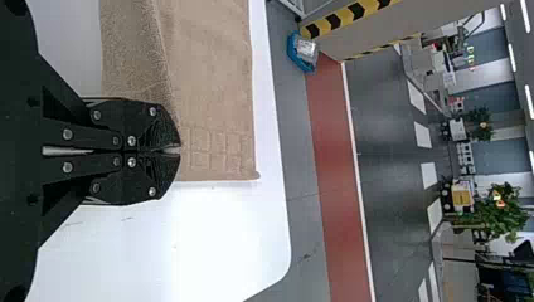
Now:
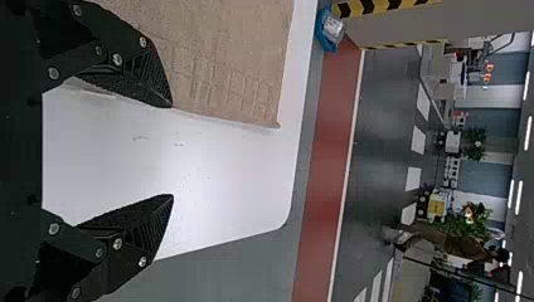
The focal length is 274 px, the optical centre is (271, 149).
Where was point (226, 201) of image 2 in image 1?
[205, 268]
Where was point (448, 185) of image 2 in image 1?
[467, 172]
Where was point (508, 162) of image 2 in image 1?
[519, 135]
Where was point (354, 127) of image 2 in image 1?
[354, 139]
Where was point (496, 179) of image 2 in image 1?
[514, 154]
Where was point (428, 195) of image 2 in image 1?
[450, 187]
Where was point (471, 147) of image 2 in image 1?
[478, 129]
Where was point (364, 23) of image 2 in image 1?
[335, 38]
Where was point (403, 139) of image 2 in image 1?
[407, 137]
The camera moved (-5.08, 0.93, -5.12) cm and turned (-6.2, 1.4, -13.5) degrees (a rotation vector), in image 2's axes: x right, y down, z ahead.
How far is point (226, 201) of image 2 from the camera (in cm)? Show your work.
Same point in image 1: (205, 268)
Lens distortion: small
With the camera's turn undone = (205, 268) rotated by (6.2, -1.4, 13.5) degrees = (179, 217)
Disparity in x = 179 - 226 = -47 px
Pixels from centre = 179 - 271 = -92 px
Depth = (focal length × move right - pixels from centre × move ahead) / disparity = (274 × (-5.08) - (-92) × (-5.12)) / (-47) = (-1391.92 - 471.04) / (-47) = -1862.96 / (-47) = 39.6 cm
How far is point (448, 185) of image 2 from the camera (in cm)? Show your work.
Same point in image 1: (467, 172)
Lens distortion: small
With the camera's turn undone = (467, 172) rotated by (6.2, -1.4, 13.5) degrees = (448, 185)
Disparity in x = 448 - 448 = 0 px, too small to triangulate
Depth ≈ 1219.1 cm
